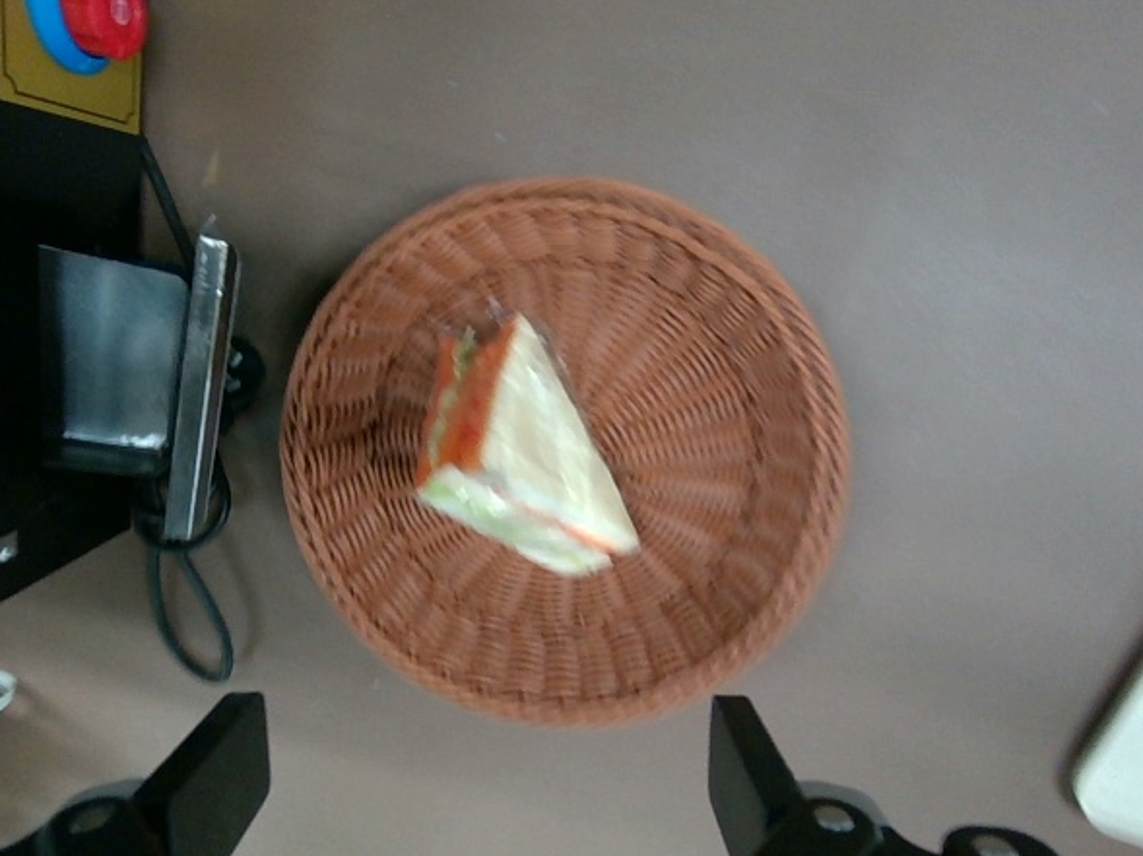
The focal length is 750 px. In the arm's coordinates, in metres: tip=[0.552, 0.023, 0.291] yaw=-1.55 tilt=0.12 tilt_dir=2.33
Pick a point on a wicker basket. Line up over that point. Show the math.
Wicker basket: at (730, 455)
Where the gripper would land: (558, 477)
Gap right in the image ~ 0.089 m
Gap up in the image ~ -0.008 m, after correcting for the viewing angle (in raw pixels, the point is above the landing spot)
Image right, in the arm's axes = (cos(yaw), sin(yaw)) = (cos(-1.55), sin(-1.55)) = (0.021, -1.000)
Image up, in the arm's axes = (-sin(yaw), cos(yaw)) = (1.000, 0.021)
Move = gap right * image right + gap up * image up = 0.089 * (0.021, -1.000) + (-0.008) * (1.000, 0.021) = (-0.006, -0.089) m
Target = tip + move = (0.552, 0.023) + (-0.006, -0.089) = (0.546, -0.066) m
Length of the move = sqrt((-0.006)**2 + (-0.089)**2) = 0.089 m
Already lined up (within 0.02 m)? 0.089 >= 0.02, so no
